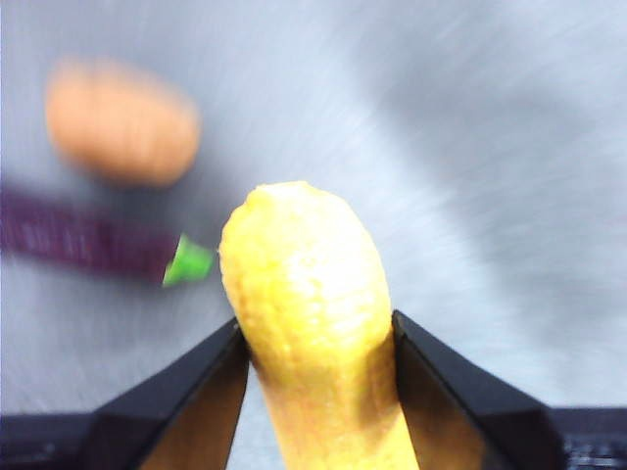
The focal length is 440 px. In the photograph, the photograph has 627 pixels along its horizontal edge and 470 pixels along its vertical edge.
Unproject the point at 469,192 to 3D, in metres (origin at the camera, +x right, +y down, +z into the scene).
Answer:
(0.136, -0.040, 0.407)

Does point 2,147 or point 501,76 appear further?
point 501,76

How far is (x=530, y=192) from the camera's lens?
42.8 centimetres

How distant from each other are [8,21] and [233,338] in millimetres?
343

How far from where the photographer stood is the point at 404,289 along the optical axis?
13.88 inches

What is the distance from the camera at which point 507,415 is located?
0.11 meters

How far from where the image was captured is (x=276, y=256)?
0.13 meters

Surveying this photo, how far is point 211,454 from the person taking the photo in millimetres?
128

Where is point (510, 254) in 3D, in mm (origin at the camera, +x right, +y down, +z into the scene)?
(167, 16, 393)

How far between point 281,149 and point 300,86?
6.8 cm

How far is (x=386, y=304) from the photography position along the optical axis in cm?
15.0

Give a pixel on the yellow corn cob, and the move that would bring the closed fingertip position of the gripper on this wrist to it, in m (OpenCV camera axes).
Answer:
(309,324), offset (-0.003, -0.001, -0.002)

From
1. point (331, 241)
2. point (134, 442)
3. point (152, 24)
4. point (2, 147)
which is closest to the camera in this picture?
point (134, 442)

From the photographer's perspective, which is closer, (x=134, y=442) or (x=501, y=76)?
(x=134, y=442)

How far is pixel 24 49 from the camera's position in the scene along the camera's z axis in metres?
0.33

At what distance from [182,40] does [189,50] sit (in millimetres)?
11

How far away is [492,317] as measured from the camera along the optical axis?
36.4cm

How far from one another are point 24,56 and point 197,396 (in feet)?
1.09
